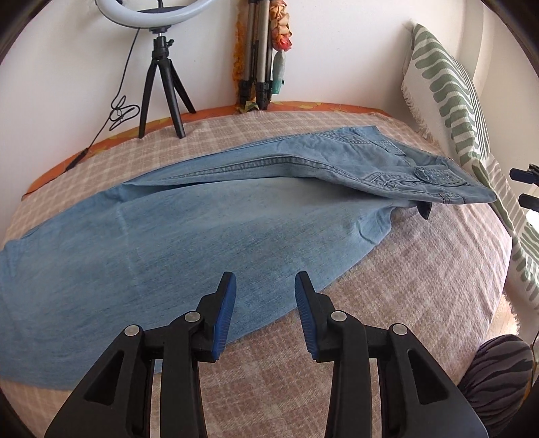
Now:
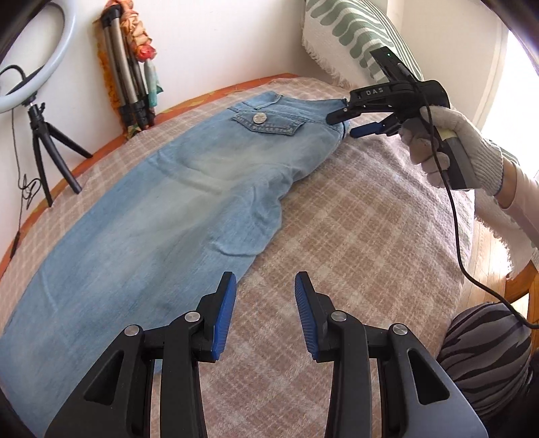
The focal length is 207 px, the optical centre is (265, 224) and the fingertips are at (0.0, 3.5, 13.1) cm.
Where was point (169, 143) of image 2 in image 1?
[294, 132]
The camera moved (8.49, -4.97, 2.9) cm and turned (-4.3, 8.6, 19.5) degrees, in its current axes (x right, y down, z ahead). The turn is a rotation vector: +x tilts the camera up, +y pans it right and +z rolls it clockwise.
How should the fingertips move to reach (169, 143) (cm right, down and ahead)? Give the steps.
In image 1: (294, 132)
Lens distortion: too large to triangulate
Estimated depth ≈ 26.3 cm
Right of the camera ≈ -14.0 cm
Down from the camera ≈ -11.9 cm
From the fingertips = (right, down, depth) - fingertips = (-14.0, -11.9, 26.3) - (0.0, 3.5, 13.1) = (-14.0, -15.4, 13.2) cm
Between the fingers? no
